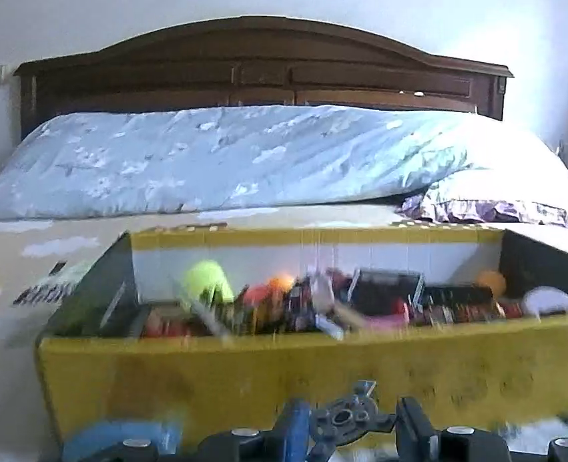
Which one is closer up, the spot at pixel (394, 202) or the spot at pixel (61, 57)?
spot at pixel (394, 202)
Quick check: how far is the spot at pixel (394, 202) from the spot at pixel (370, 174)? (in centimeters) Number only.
11
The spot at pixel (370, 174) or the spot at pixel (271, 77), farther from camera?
spot at pixel (271, 77)
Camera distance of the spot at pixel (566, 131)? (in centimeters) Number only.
211
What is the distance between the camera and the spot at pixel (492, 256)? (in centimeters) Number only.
65
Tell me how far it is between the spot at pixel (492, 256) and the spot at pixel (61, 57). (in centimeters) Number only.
196
